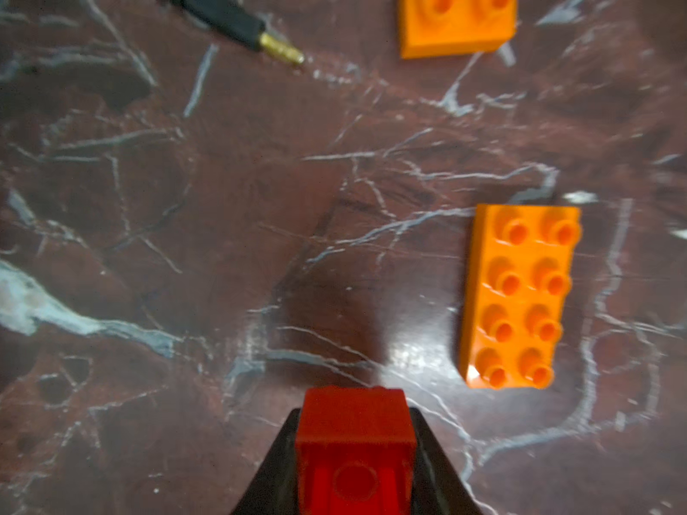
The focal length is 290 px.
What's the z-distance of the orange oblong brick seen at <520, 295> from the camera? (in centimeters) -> About 9.9 cm
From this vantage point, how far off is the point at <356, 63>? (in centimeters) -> About 9.1 cm
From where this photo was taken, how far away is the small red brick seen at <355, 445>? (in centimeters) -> About 7.2 cm
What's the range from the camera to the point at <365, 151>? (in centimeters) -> About 9.7 cm
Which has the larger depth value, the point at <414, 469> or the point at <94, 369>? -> The point at <94, 369>
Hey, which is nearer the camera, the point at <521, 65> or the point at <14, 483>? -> The point at <521, 65>
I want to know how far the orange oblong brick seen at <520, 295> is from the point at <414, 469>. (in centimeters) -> About 6.4 cm
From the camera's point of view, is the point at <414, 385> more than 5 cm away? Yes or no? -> Yes
